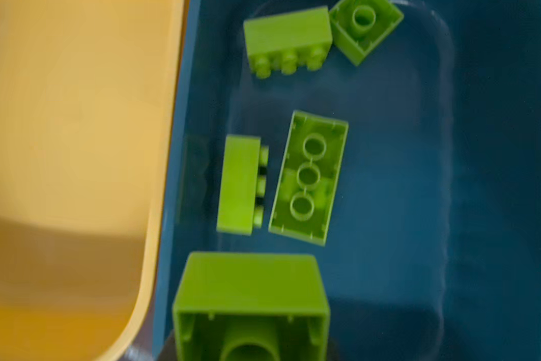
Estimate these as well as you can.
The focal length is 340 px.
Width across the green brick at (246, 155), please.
0.024m.
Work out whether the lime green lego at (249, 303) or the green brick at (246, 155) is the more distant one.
The green brick.
